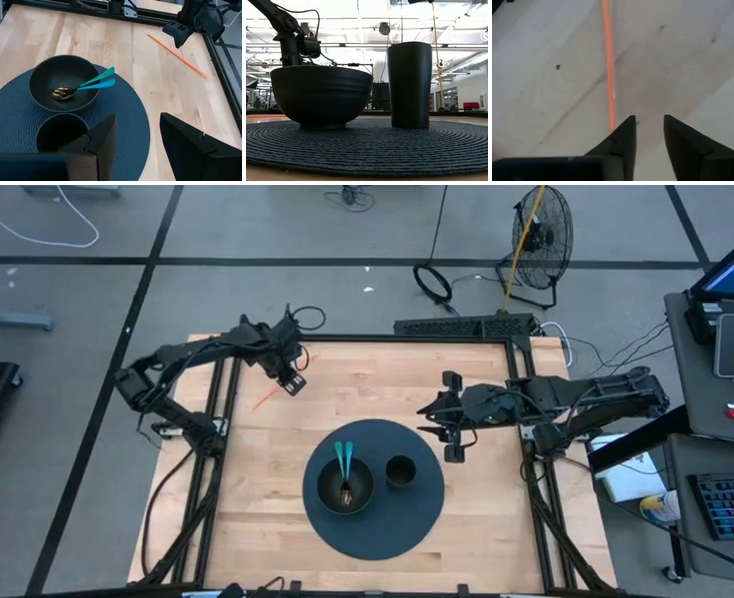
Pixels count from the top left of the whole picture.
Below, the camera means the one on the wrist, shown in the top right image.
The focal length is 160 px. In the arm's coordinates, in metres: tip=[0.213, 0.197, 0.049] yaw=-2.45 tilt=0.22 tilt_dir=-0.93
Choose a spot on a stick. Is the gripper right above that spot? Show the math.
Stick: pixel (608, 65)
Going straight down, the gripper lands at: (642, 102)
Offset right in the image ≈ -0.035 m
Offset up in the image ≈ 0.038 m
Image right, in the arm's axes = (cos(yaw), sin(yaw)) = (cos(-2.45), sin(-2.45)) = (-0.770, -0.638)
Image up, in the arm's axes = (-sin(yaw), cos(yaw)) = (0.638, -0.770)
Move = offset right × image right + offset up × image up = -0.035 × (-0.770, -0.638) + 0.038 × (0.638, -0.770) = (0.051, -0.007) m
New position = tip + move = (0.213, 0.197) + (0.051, -0.007) = (0.264, 0.190) m
Length of the move = √(0.051² + (-0.007)²) = 0.051 m
Lined up (within 0.02 m)? 0.051 ≥ 0.02, so no
